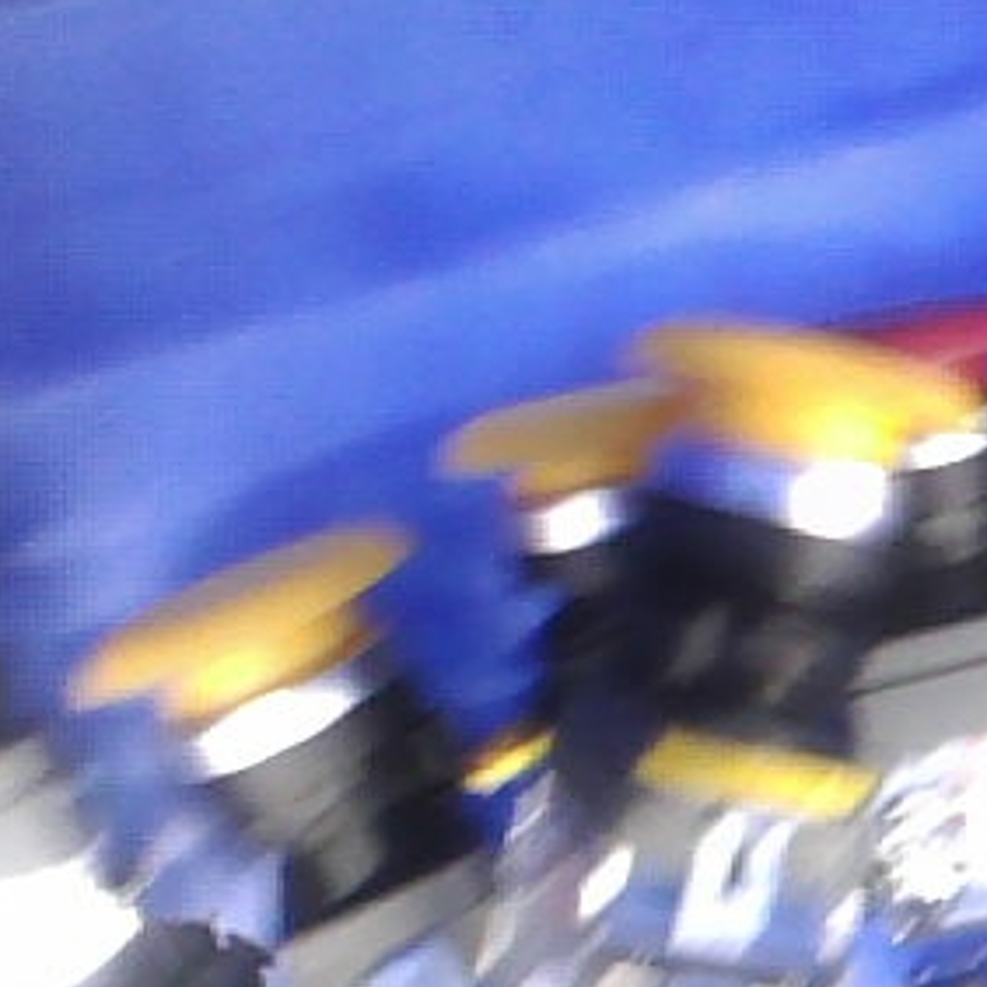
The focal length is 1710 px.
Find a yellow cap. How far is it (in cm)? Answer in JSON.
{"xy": [271, 624], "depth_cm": 19.0}
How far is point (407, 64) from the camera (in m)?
0.23
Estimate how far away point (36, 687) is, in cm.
21.6
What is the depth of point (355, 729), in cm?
19.7
